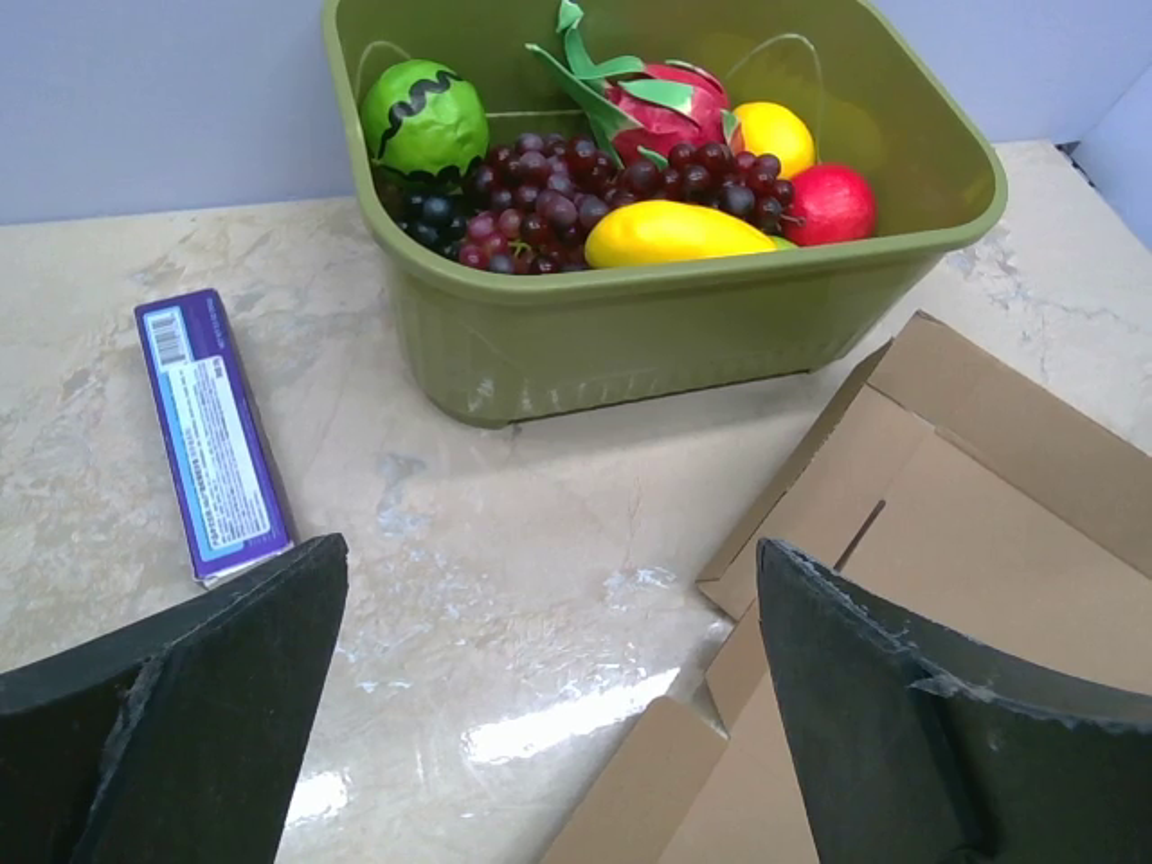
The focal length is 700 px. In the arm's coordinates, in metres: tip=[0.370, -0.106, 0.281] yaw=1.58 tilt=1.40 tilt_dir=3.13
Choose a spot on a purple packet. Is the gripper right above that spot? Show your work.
Purple packet: pixel (238, 522)
Where the gripper would land: (496, 747)
Gap right in the image ≈ -0.144 m
Gap up in the image ≈ 0.099 m
Image right, in the arm's axes = (cos(yaw), sin(yaw)) = (cos(1.58), sin(1.58)) = (-0.009, 1.000)
Image up, in the arm's axes = (-sin(yaw), cos(yaw)) = (-1.000, -0.009)
Move = gap right × image right + gap up × image up = -0.144 × (-0.009, 1.000) + 0.099 × (-1.000, -0.009) = (-0.098, -0.145) m
Goal = tip + move = (0.370, -0.106) + (-0.098, -0.145) = (0.272, -0.251) m
Distance to move = √((-0.098)² + (-0.145)²) = 0.175 m
Lined up (within 0.02 m)? 0.175 ≥ 0.02, so no
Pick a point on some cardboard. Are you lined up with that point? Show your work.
Cardboard: pixel (969, 499)
Where the gripper would land: (496, 747)
Gap right in the image ≈ 0.288 m
Gap up in the image ≈ 0.143 m
Image right, in the arm's axes = (cos(yaw), sin(yaw)) = (cos(1.58), sin(1.58)) = (-0.009, 1.000)
Image up, in the arm's axes = (-sin(yaw), cos(yaw)) = (-1.000, -0.009)
Move = gap right × image right + gap up × image up = 0.288 × (-0.009, 1.000) + 0.143 × (-1.000, -0.009) = (-0.146, 0.287) m
Goal = tip + move = (0.370, -0.106) + (-0.146, 0.287) = (0.224, 0.181) m
Distance to move = √((-0.146)² + 0.287²) = 0.322 m
Lined up (within 0.02 m)? 0.322 ≥ 0.02, so no
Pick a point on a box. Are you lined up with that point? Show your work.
Box: pixel (501, 350)
Where the gripper would land: (496, 747)
Gap right in the image ≈ -0.013 m
Gap up in the image ≈ 0.176 m
Image right, in the arm's axes = (cos(yaw), sin(yaw)) = (cos(1.58), sin(1.58)) = (-0.009, 1.000)
Image up, in the arm's axes = (-sin(yaw), cos(yaw)) = (-1.000, -0.009)
Move = gap right × image right + gap up × image up = -0.013 × (-0.009, 1.000) + 0.176 × (-1.000, -0.009) = (-0.176, -0.015) m
Goal = tip + move = (0.370, -0.106) + (-0.176, -0.015) = (0.194, -0.121) m
Distance to move = √((-0.176)² + (-0.015)²) = 0.177 m
Lined up (within 0.02 m)? 0.177 ≥ 0.02, so no
